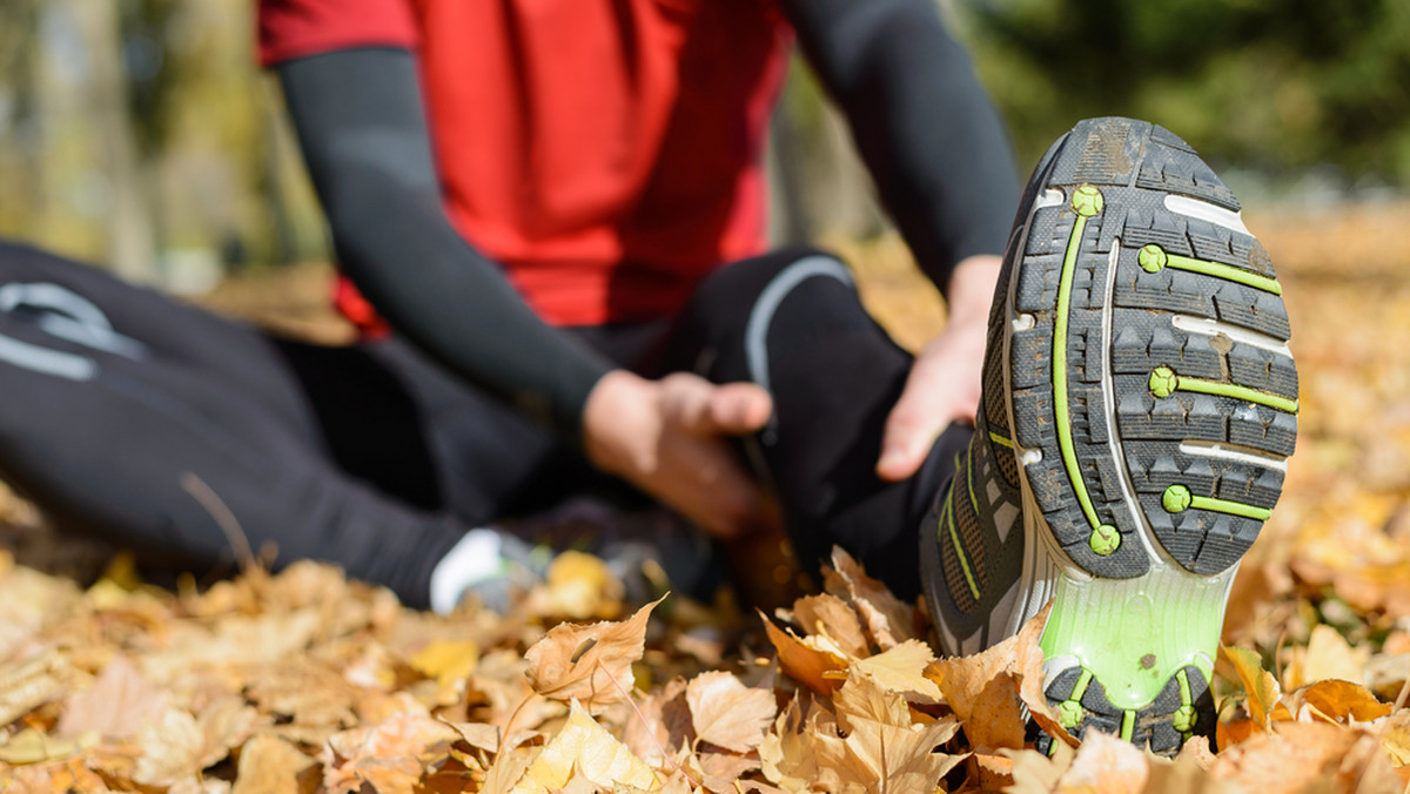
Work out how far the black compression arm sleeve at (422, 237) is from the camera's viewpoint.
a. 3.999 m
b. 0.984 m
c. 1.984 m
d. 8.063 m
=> b. 0.984 m
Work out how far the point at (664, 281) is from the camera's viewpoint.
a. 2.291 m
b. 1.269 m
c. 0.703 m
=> b. 1.269 m
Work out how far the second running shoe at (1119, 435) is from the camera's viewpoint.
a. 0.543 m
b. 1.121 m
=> a. 0.543 m
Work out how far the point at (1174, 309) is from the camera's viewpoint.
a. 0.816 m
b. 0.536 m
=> b. 0.536 m
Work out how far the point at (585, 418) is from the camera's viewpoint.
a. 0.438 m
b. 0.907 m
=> b. 0.907 m
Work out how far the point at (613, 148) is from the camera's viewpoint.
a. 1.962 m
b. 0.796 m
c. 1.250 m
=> c. 1.250 m
